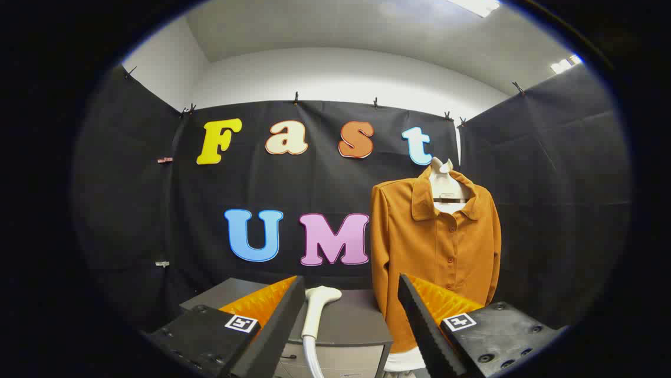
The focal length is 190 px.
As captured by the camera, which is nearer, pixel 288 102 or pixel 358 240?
pixel 358 240

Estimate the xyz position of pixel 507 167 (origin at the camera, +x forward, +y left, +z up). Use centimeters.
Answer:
(75.0, -95.2, 15.4)

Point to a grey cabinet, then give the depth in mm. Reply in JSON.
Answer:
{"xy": [355, 330], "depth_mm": 330}

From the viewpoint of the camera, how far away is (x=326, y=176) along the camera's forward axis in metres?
1.05

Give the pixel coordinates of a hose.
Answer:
(313,368)

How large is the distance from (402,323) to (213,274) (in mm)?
1041

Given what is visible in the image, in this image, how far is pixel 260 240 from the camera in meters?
0.94

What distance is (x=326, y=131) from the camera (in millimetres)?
1109

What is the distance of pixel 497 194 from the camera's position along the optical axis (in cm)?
81.8

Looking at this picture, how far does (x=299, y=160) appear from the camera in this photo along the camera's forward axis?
1.05 metres

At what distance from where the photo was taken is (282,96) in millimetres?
1214

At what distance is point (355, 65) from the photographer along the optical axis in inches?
55.18

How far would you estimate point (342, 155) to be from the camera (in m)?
1.09

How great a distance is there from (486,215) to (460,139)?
1.10 meters

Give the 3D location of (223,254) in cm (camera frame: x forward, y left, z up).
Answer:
(89.6, 63.9, -41.0)

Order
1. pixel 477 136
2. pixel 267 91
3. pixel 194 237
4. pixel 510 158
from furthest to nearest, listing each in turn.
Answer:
pixel 267 91, pixel 477 136, pixel 194 237, pixel 510 158

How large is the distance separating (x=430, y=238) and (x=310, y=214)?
677mm

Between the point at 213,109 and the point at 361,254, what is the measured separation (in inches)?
58.22

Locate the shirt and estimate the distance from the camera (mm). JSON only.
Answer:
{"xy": [437, 253], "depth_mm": 431}

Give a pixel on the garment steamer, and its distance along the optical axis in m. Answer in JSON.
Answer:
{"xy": [318, 312], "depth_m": 0.407}

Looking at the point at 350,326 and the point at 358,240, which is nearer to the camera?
the point at 350,326
